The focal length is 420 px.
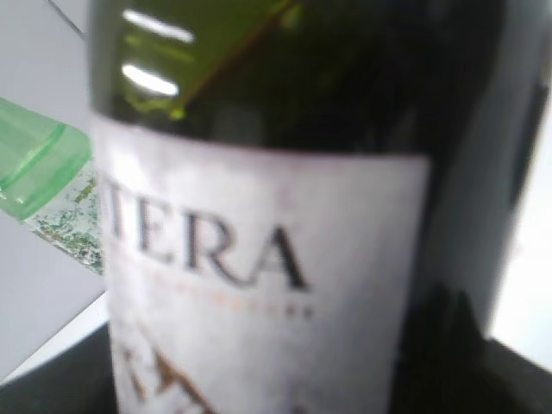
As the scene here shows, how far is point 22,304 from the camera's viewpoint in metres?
0.50

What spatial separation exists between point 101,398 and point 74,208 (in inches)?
8.52

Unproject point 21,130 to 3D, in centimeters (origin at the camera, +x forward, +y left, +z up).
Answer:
(23.6, 14.2, 3.5)

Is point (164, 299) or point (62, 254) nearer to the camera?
point (164, 299)

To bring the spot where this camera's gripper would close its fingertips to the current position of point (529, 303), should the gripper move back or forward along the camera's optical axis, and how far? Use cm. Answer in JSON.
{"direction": "forward", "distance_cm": 9.1}

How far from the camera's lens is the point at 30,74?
383 mm

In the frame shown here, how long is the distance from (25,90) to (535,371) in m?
0.44

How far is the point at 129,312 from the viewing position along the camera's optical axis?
0.224 feet

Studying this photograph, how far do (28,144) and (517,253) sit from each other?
0.905 feet

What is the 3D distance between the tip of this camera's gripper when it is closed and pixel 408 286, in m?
0.06

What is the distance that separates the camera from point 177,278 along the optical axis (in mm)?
61

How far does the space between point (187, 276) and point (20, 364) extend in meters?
0.59

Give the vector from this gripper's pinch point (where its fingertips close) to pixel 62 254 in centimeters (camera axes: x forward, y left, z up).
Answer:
(37.6, 25.3, -3.7)

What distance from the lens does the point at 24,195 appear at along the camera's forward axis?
24.6 centimetres

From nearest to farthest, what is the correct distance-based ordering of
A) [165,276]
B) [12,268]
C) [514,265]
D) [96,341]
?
[165,276]
[96,341]
[514,265]
[12,268]

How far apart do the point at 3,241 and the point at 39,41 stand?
0.22 meters

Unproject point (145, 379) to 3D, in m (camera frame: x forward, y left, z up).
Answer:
(0.068, 0.021, -0.029)

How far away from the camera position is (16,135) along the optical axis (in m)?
0.23

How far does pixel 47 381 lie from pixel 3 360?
572 mm

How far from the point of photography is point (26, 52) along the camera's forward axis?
375 millimetres

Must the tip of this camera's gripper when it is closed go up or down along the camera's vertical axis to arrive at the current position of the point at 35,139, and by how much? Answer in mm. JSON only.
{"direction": "up", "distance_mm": 64}

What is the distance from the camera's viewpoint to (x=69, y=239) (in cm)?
26.9

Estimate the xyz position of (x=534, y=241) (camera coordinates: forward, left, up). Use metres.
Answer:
(0.231, -0.138, -0.025)

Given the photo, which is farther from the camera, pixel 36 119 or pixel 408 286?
pixel 36 119

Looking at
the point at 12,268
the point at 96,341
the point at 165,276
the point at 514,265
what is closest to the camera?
the point at 165,276

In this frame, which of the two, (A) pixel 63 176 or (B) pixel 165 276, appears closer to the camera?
(B) pixel 165 276

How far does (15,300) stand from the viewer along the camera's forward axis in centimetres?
50.0
